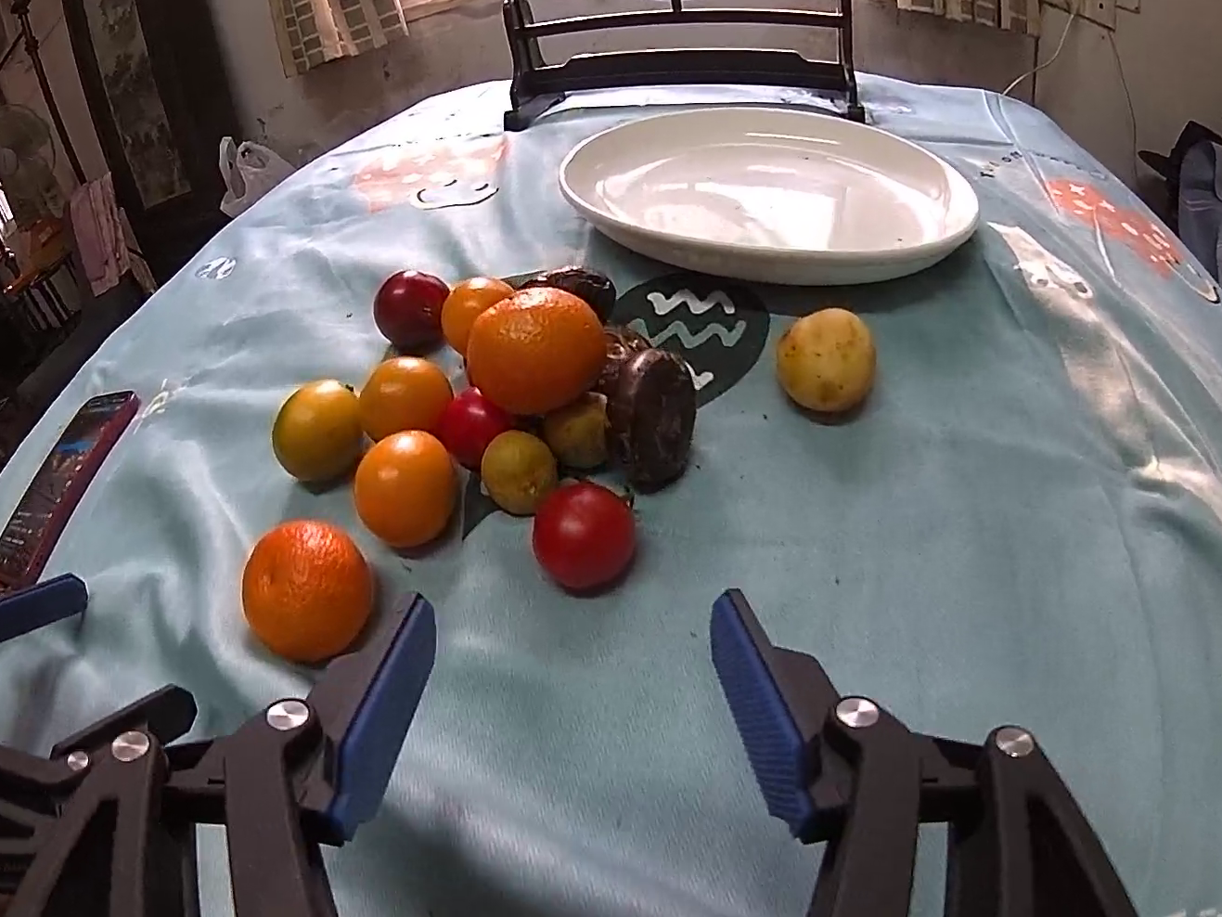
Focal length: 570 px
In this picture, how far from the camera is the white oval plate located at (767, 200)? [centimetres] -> 31.6cm
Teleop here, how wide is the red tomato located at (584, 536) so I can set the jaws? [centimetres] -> 3.0cm
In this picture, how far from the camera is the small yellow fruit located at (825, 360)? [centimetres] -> 18.4cm
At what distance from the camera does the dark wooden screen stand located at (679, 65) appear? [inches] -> 19.0in
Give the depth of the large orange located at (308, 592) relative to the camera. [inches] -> 5.9in
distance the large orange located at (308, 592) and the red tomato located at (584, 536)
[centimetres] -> 8.2cm
